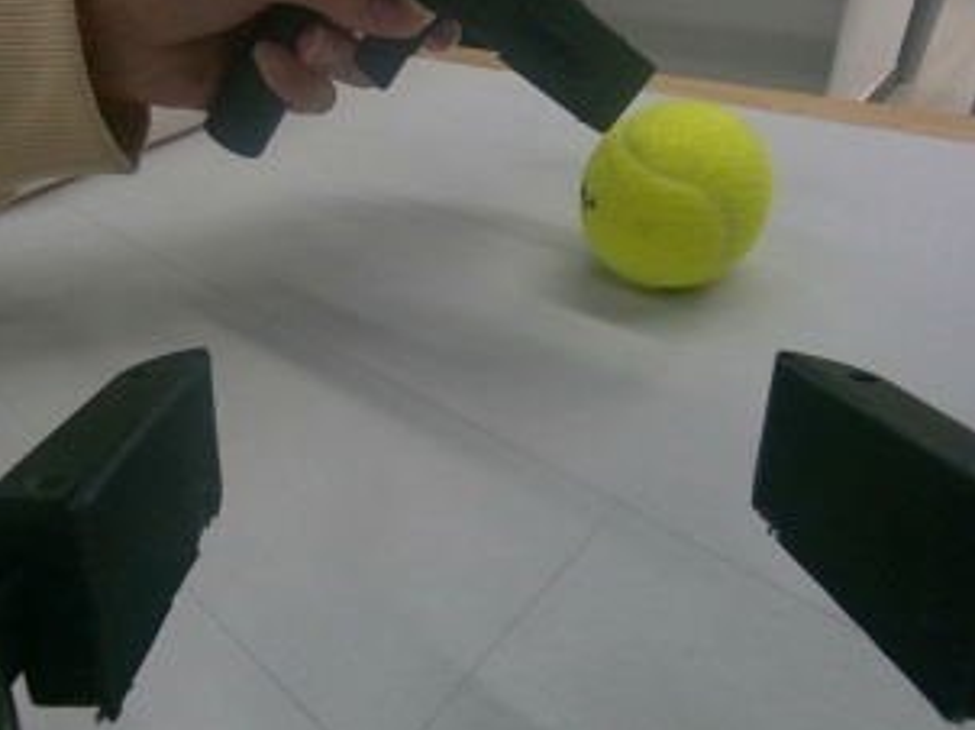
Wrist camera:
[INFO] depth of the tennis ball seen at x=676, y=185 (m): 0.227
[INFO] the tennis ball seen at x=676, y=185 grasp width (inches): 2.4
